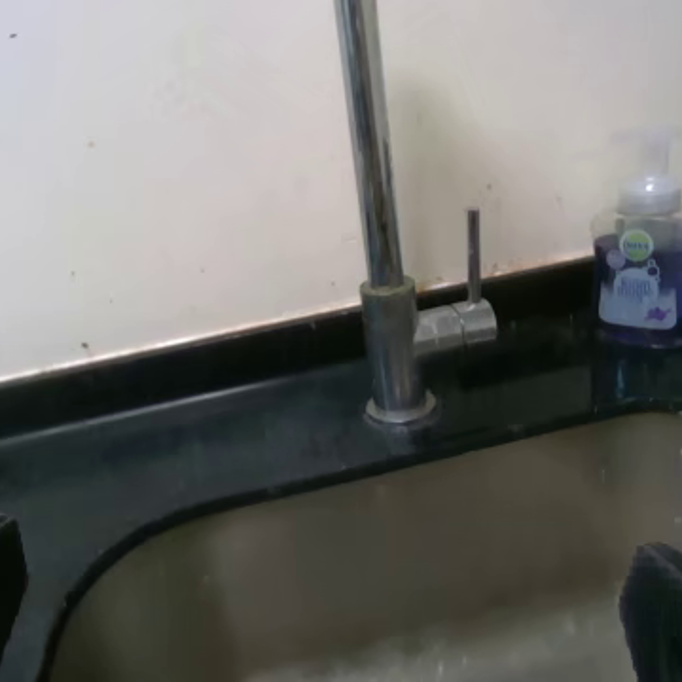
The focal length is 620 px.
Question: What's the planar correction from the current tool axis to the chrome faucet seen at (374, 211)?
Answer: 2.6 cm to the right and 3.6 cm down

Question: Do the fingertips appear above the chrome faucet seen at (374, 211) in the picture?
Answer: Nope

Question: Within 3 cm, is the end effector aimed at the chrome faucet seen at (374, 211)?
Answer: Nope

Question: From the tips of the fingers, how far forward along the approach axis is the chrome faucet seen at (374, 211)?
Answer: About 32.3 cm

